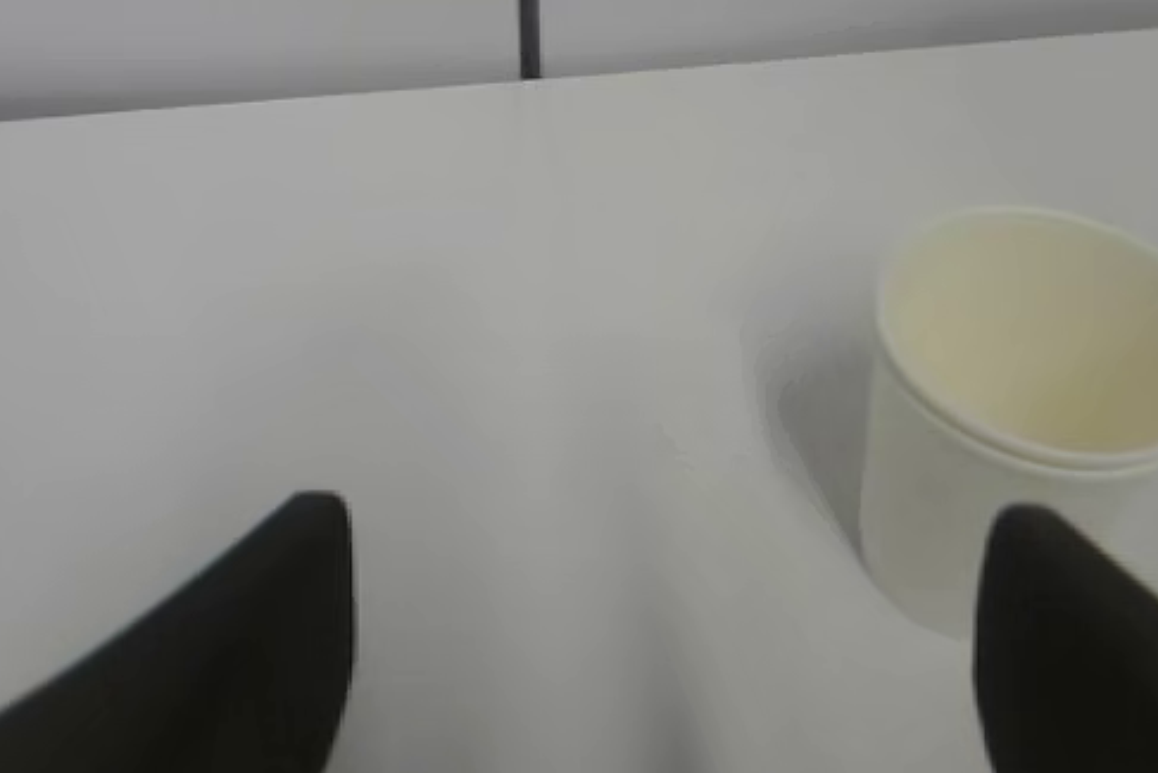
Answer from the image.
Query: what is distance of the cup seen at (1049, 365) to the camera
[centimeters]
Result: about 28.8 cm
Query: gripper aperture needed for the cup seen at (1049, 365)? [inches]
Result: about 2.6 in
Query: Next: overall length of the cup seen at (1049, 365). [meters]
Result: about 0.095 m
